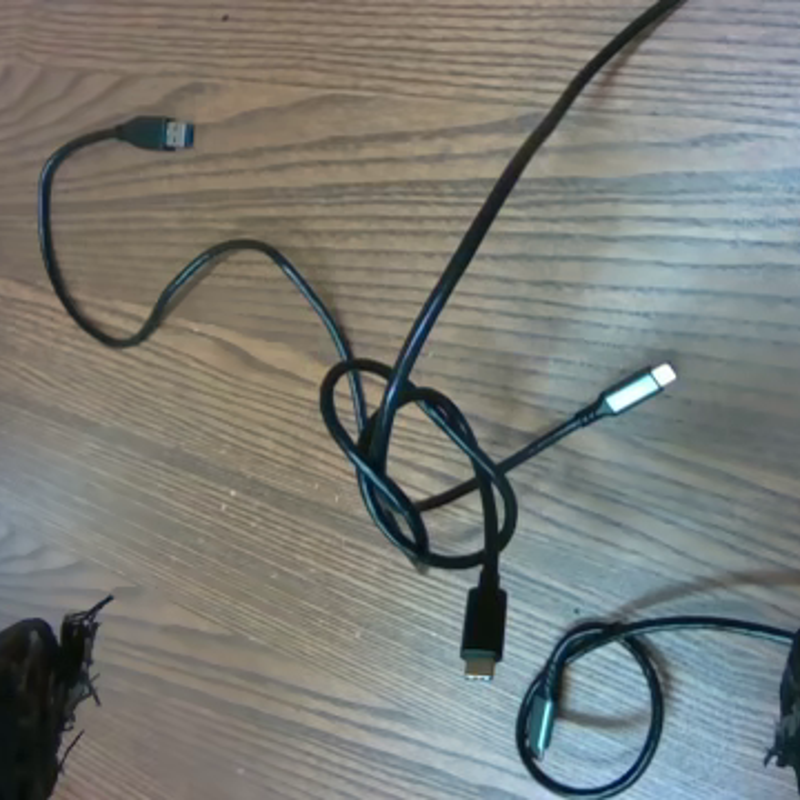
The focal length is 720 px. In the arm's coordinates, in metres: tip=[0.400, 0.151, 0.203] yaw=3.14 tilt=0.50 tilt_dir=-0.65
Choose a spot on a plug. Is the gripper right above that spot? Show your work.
Plug: at (154, 132)
Spot straight below the gripper: (649, 420)
Error right in the image: about -0.250 m
Error up in the image: about 0.132 m
Image right, in the arm's axes = (cos(yaw), sin(yaw)) = (cos(3.14), sin(3.14)) = (-1.000, 0.002)
Image up, in the arm's axes = (-sin(yaw), cos(yaw)) = (-0.002, -1.000)
Move = error right * image right + error up * image up = -0.250 * (-1.000, 0.002) + 0.132 * (-0.002, -1.000) = (0.250, -0.133) m
Goal = tip + move = (0.400, 0.151) + (0.250, -0.133) = (0.650, 0.018) m
Length of the move = sqrt(0.250^2 + (-0.133)^2) = 0.283 m
Lined up (within 0.02 m)? 0.283 >= 0.02, so no
